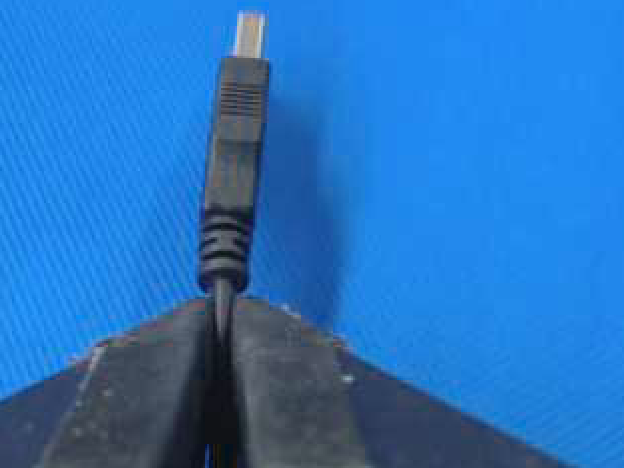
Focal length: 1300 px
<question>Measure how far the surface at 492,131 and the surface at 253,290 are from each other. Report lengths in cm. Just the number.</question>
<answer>5</answer>
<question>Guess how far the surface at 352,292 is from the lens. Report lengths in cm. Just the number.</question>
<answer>19</answer>
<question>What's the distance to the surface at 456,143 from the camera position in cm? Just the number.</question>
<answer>20</answer>
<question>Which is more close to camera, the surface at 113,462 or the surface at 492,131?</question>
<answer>surface at 113,462</answer>
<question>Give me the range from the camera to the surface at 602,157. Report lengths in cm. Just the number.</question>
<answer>20</answer>
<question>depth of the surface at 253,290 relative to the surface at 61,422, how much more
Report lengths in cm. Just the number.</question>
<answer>8</answer>
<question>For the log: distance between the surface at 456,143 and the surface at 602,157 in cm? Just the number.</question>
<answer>2</answer>
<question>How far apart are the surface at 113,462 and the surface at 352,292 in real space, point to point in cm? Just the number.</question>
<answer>10</answer>
